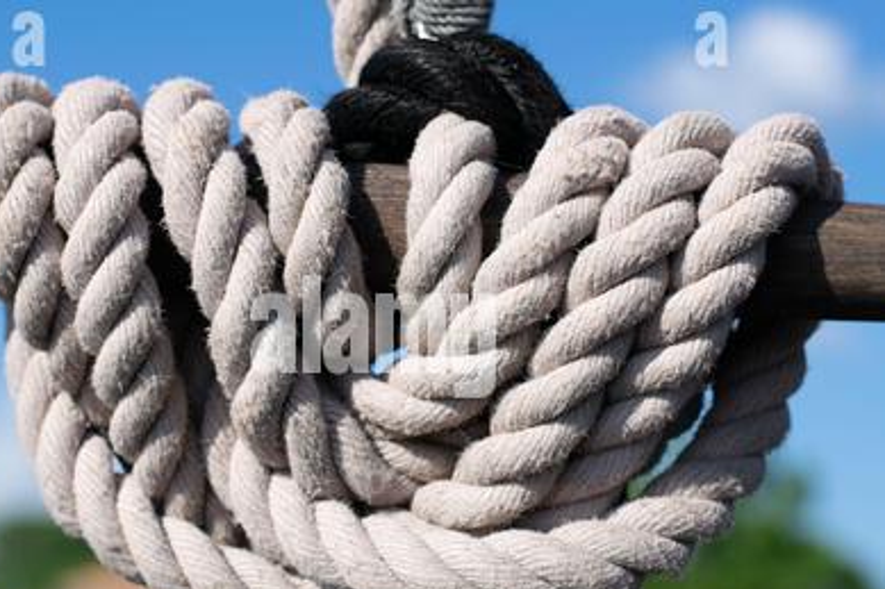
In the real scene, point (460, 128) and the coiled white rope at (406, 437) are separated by 97 millimeters, point to point.
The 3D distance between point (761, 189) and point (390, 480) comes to 144 millimeters.
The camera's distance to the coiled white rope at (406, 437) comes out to 692 millimeters.
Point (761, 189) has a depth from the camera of 681 millimeters.
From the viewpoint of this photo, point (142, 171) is 689 millimeters away.
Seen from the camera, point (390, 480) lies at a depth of 694 millimeters.
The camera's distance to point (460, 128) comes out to 690 millimeters.
